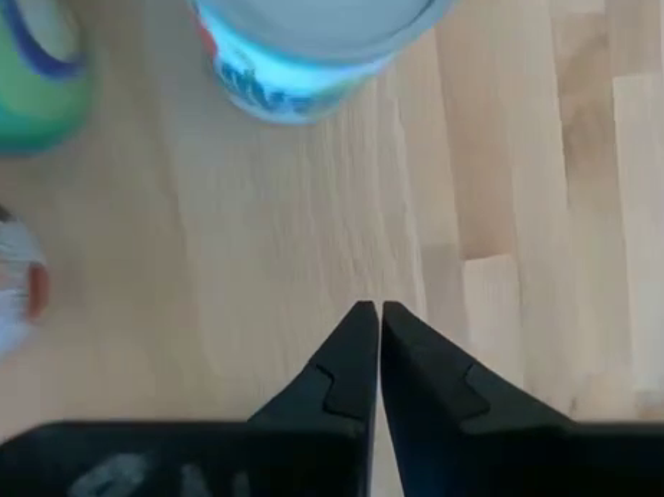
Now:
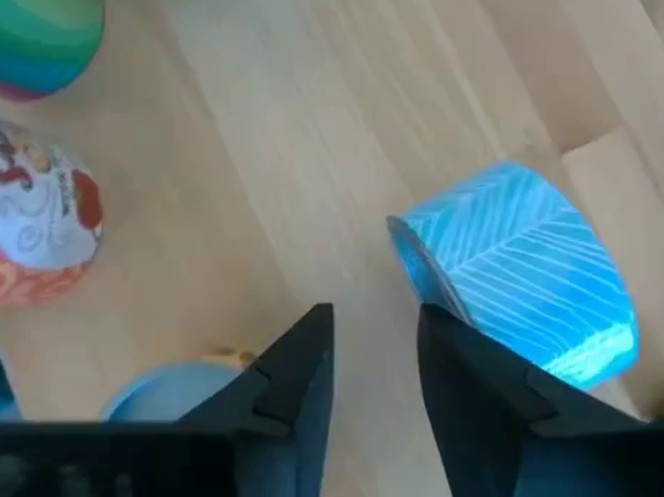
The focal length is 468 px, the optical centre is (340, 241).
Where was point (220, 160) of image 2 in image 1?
[181, 273]
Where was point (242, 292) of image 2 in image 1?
[170, 397]
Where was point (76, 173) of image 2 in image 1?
[30, 260]
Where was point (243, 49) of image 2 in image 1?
[232, 173]
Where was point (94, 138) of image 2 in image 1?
[52, 213]
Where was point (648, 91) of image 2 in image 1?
[543, 228]
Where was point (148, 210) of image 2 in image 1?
[95, 301]
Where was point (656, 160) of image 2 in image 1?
[529, 285]
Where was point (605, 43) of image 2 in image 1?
[527, 177]
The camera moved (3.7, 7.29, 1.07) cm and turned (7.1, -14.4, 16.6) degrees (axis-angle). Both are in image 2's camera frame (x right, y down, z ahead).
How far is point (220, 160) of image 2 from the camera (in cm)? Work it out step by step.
Same point in image 1: (181, 273)
Lens distortion: small
Without the rotation = (181, 273) rotated by (-7.1, 14.4, -16.6) degrees = (324, 355)
Shift in y = 355 - 160 = 195 px
Pixels from centre = 355 - 241 = 114 px
Depth = (focal length * move down - pixels from centre * move ahead) / shift = (468 * 7.29 - 114 * 1.07) / 195 = (3411.72 - 121.98) / 195 = 3289.74 / 195 = 16.9 cm
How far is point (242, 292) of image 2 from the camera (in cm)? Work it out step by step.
Same point in image 1: (170, 397)
Lens distortion: small
Without the rotation = (170, 397) rotated by (-7.1, 14.4, -16.6) degrees = (347, 482)
Shift in y = 482 - 292 = 190 px
Pixels from centre = 482 - 241 = 241 px
Depth = (focal length * move down - pixels from centre * move ahead) / shift = (468 * 7.29 - 241 * 1.07) / 190 = (3411.72 - 257.87) / 190 = 3153.85 / 190 = 16.6 cm
